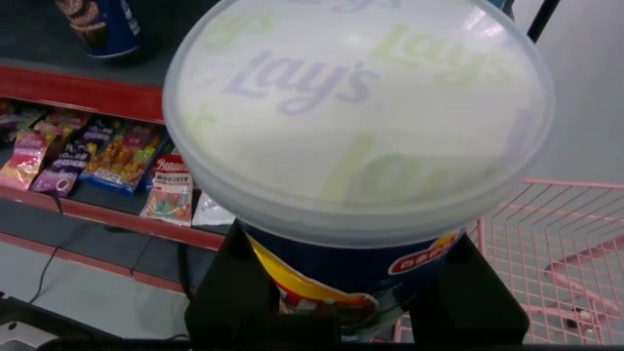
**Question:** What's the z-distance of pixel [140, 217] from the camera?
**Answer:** about 74.2 centimeters

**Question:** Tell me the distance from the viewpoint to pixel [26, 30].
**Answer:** about 43.2 centimeters

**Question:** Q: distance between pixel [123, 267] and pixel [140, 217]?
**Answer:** about 49.7 centimeters

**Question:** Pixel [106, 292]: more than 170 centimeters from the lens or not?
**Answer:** nope

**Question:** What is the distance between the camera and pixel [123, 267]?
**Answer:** about 110.8 centimeters

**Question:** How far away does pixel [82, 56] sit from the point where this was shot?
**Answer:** about 38.8 centimeters

